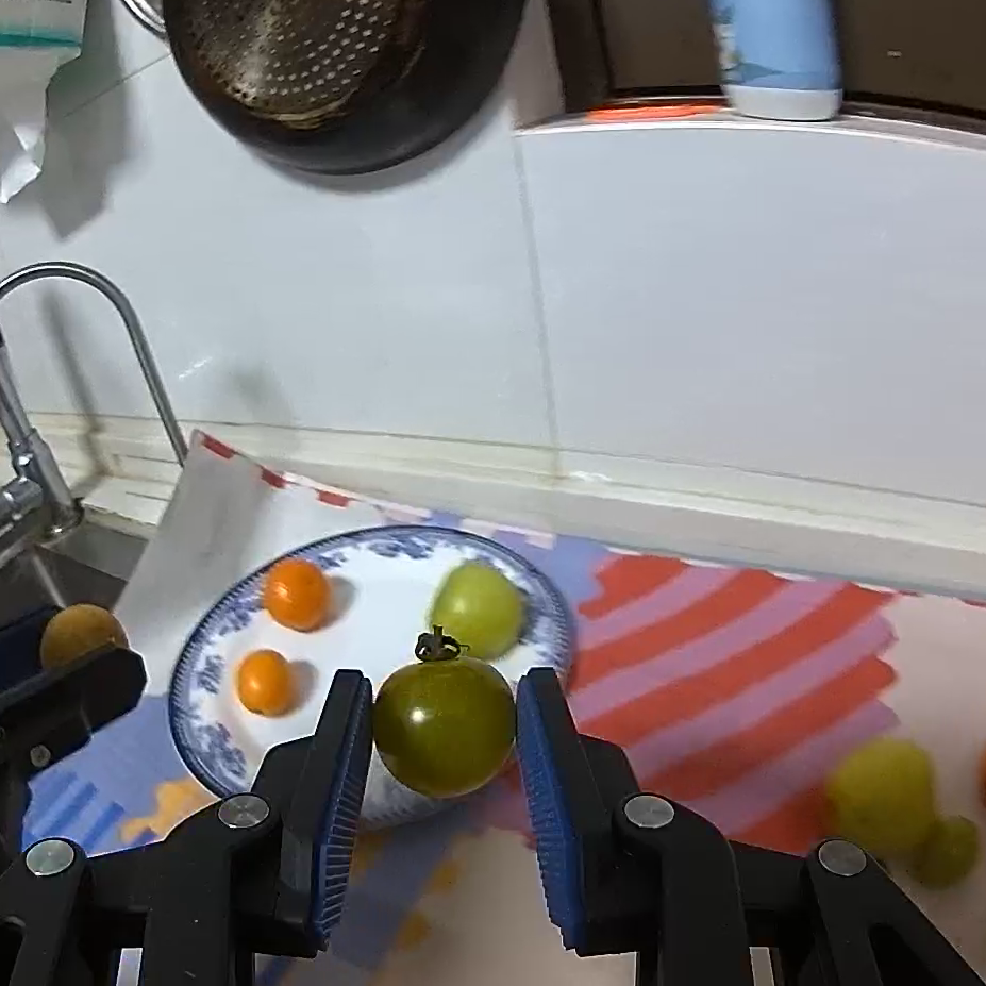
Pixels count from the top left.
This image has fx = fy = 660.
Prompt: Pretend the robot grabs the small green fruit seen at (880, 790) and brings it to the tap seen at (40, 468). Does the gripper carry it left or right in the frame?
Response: left

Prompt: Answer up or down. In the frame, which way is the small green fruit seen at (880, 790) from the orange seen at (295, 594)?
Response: down

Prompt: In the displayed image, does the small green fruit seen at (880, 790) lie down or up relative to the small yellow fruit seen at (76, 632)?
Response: down

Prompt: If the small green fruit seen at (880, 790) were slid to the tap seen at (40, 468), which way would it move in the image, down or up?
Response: up

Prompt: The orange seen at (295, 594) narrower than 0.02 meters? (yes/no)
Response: no

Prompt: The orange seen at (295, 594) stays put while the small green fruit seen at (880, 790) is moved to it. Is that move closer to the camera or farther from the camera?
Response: farther

